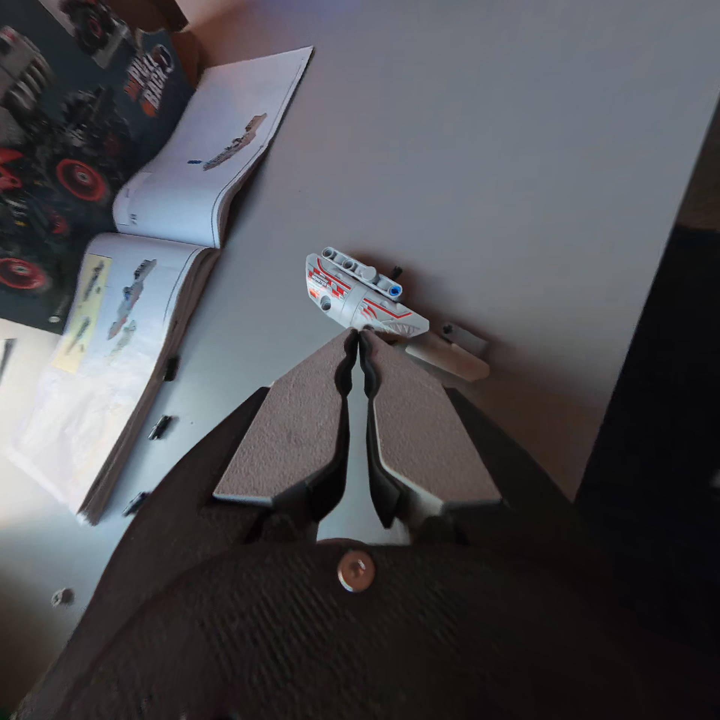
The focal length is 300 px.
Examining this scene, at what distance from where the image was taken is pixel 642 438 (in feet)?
0.376

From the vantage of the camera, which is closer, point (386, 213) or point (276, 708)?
point (276, 708)

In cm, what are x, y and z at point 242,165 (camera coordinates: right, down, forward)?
(-8.9, -14.8, 22.9)

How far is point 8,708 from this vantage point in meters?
0.173

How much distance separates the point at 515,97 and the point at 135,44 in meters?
0.297

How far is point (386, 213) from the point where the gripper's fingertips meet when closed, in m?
0.081

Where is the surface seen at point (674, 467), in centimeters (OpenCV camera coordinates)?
(11.1, 3.8, 10.7)

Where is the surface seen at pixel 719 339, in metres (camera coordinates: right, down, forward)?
(0.134, -0.007, 0.113)

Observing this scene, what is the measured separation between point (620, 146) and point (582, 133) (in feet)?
0.064

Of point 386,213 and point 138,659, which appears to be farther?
point 386,213

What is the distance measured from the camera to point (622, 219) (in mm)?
138

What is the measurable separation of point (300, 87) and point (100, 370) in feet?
0.878

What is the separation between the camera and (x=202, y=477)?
69mm

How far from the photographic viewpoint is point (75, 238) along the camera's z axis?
243 millimetres

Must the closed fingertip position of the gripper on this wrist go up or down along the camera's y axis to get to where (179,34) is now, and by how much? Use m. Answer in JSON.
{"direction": "up", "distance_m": 0.304}

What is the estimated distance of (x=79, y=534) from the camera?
192 mm

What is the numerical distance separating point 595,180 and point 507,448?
0.497ft

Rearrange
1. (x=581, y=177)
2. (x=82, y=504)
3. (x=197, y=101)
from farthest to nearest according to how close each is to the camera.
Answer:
(x=197, y=101)
(x=82, y=504)
(x=581, y=177)

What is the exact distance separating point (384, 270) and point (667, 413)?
13.7 centimetres

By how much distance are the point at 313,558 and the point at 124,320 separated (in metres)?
0.243

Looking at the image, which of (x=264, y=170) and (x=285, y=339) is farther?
(x=264, y=170)

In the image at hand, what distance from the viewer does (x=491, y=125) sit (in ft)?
0.573

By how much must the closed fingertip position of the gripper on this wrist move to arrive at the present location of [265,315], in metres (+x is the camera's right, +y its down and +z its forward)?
(-0.060, -0.013, 0.039)

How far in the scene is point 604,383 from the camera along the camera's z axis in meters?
0.123

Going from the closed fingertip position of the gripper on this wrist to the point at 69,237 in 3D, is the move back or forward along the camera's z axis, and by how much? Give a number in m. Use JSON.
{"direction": "forward", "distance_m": 0.088}

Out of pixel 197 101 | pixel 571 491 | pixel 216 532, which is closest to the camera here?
pixel 216 532

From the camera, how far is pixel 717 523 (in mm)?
96
